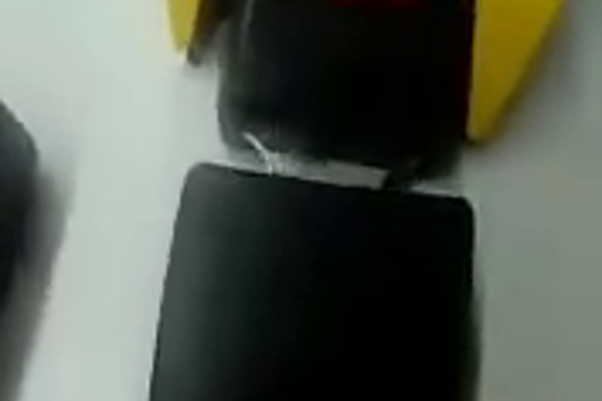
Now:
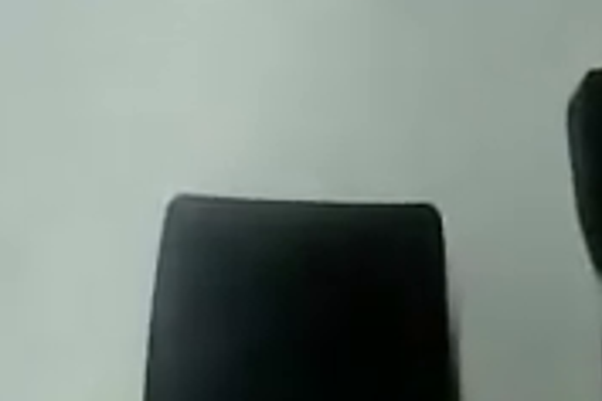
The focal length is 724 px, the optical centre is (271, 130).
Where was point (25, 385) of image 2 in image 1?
out of view
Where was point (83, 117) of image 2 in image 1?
out of view
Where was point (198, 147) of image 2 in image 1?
out of view
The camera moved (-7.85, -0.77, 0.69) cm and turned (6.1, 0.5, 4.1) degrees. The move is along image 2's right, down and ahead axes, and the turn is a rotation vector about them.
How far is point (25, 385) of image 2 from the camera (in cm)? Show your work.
Same point in image 1: out of view, so can't triangulate
Estimated depth ≈ 14.0 cm
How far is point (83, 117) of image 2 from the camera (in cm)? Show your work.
Same point in image 1: out of view, so can't triangulate
Estimated depth ≈ 18.0 cm
